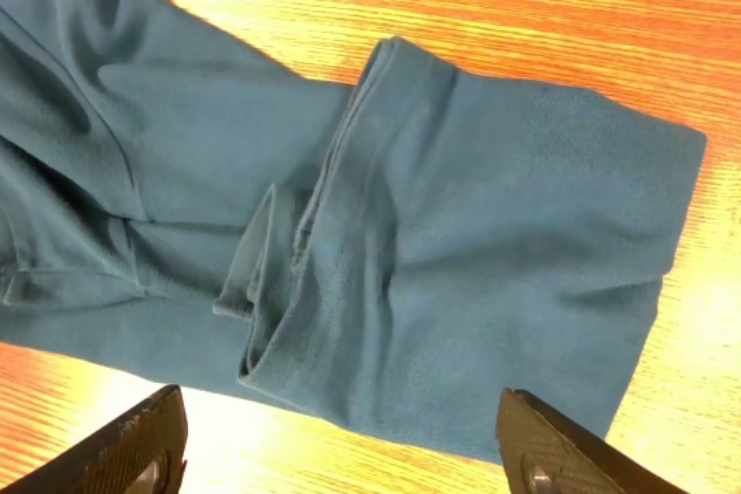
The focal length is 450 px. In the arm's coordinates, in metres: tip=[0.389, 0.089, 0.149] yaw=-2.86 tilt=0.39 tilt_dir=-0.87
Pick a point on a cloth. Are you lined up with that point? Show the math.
Cloth: at (493, 247)
Where the gripper would land: (395, 294)
Offset right in the picture ~ 0.049 m
Offset up in the picture ~ 0.025 m
Picture right, in the arm's axes = (cos(yaw), sin(yaw)) = (cos(-2.86), sin(-2.86)) = (-0.961, -0.278)
Picture up, in the arm's axes = (-sin(yaw), cos(yaw)) = (0.278, -0.961)
Move = offset right * picture right + offset up * picture up = 0.049 * (-0.961, -0.278) + 0.025 * (0.278, -0.961) = (-0.040, -0.038) m
Goal = tip + move = (0.389, 0.089) + (-0.040, -0.038) = (0.349, 0.051) m
Distance to move = sqrt((-0.040)**2 + (-0.038)**2) = 0.055 m
Lined up (within 0.02 m)? 0.055 >= 0.02, so no
